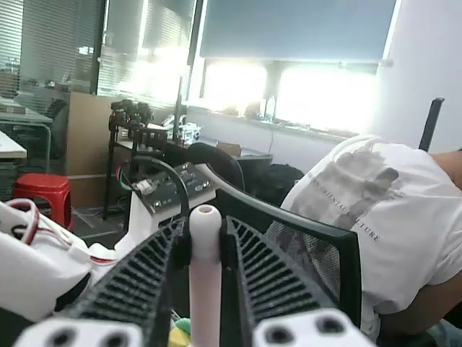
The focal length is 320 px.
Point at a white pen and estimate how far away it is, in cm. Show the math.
Pixel: (203, 246)
Opposite edges: (189, 275), (221, 275)
Span in pixels = 221 - 189 = 32 px
Physical span ~ 1.3 cm
Distance = focal length * physical span / span in pixels = 320 * 1.3 / 32 = 13.0 cm
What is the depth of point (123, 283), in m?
0.09
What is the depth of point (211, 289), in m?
0.14
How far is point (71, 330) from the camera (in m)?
0.07
